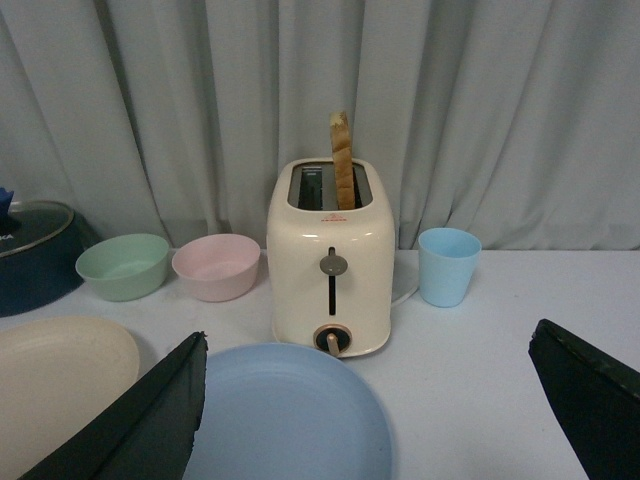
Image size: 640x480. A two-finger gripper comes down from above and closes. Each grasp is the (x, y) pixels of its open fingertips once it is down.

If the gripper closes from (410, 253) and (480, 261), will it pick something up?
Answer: Yes

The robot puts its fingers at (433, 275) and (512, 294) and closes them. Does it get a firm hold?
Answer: No

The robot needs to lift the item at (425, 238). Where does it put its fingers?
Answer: [[410, 253], [482, 267]]

